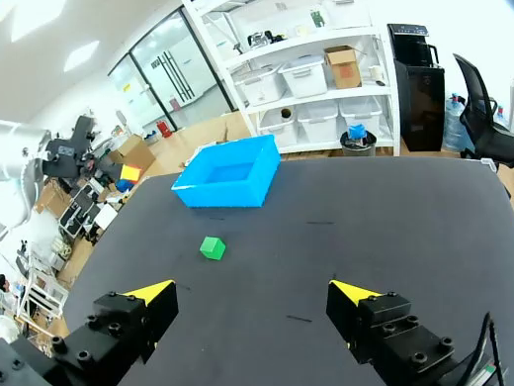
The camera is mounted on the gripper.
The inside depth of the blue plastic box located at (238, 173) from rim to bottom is 7.0 centimeters.
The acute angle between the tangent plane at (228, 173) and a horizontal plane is 3 degrees.
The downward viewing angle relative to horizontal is 38 degrees.
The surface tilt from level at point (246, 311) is 0 degrees.
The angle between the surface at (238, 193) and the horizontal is 87 degrees.
